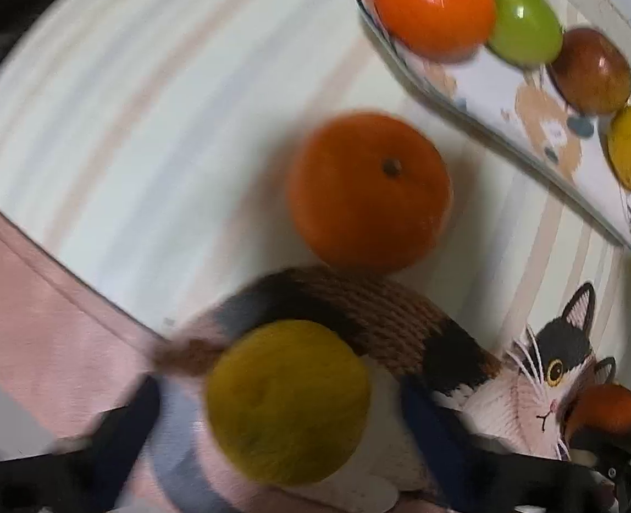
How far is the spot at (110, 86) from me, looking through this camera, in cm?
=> Roughly 14.1 cm.
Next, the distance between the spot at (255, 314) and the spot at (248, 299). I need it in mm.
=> Around 7 mm, point to point.
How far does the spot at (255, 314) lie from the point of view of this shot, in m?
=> The spot at (255, 314) sits about 0.139 m away.
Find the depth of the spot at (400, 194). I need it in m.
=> Somewhere near 0.103 m.
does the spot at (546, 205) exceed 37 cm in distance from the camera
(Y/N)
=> N
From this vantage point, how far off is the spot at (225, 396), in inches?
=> Its depth is about 3.6 in.
